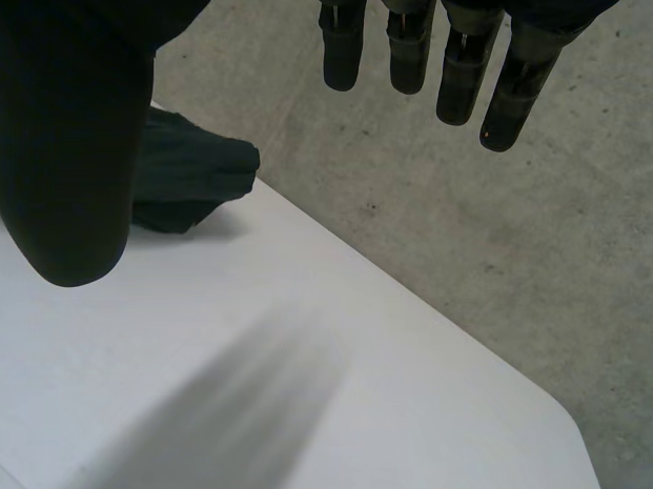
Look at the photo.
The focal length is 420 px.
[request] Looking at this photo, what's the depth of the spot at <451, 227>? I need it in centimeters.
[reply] About 63.5 centimeters
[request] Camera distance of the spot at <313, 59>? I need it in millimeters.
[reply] About 646 millimeters
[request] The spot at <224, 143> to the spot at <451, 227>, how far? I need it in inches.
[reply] About 14.6 inches
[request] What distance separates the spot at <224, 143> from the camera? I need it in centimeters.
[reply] About 42.3 centimeters
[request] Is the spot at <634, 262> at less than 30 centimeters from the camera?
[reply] No
